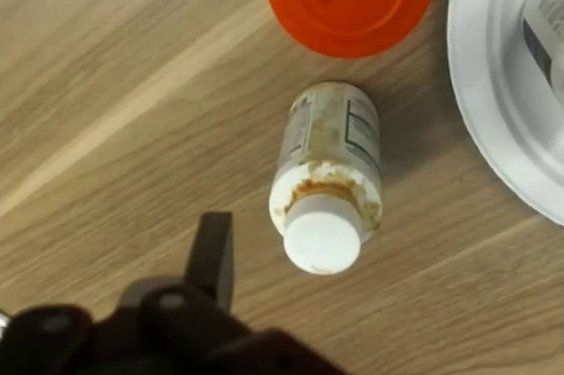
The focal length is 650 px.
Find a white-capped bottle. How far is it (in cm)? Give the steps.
Position in the image: (324, 201)
Opposite edges: (274, 177), (379, 177)
Span in the image = 379 - 274 = 105 px
Actual span ≈ 3.8 cm
Depth = focal length · actual span / span in the image = 650 · 3.8 / 105 = 23.5 cm
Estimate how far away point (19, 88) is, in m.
0.319
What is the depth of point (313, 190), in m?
0.232
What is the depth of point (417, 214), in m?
0.325
